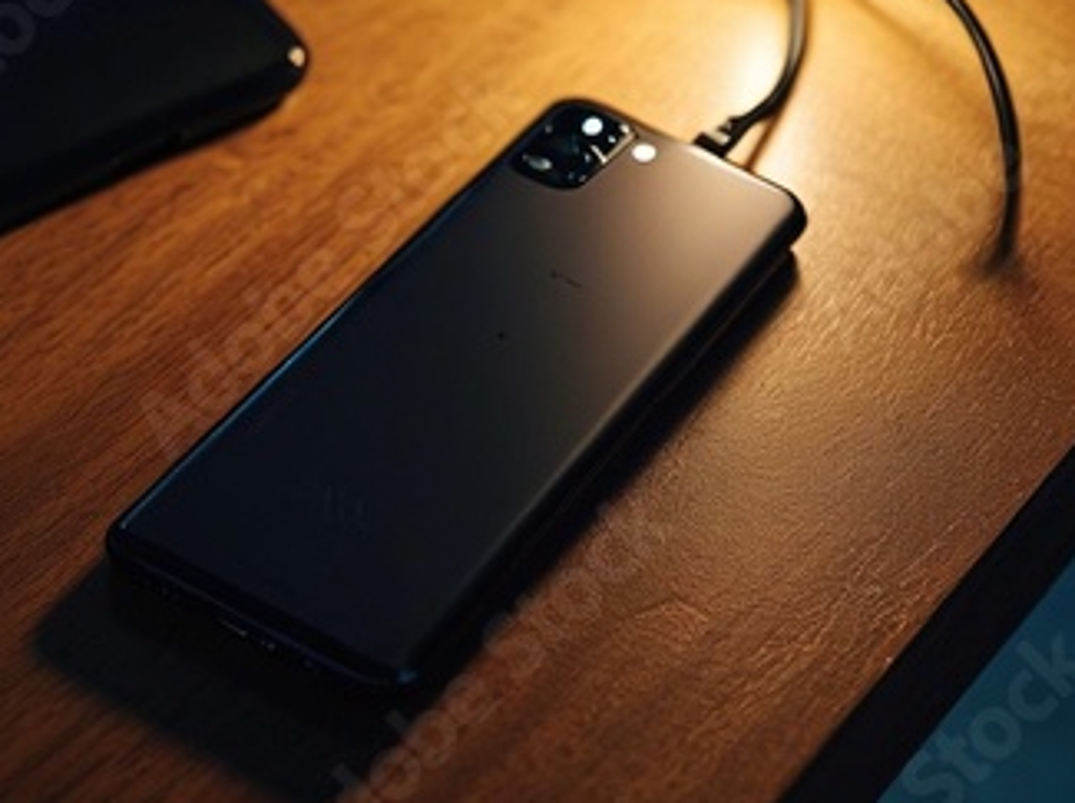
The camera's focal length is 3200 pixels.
Need depth of the black smartphone located at (461, 398) from the camera.
A. 89.5cm B. 61.5cm
B
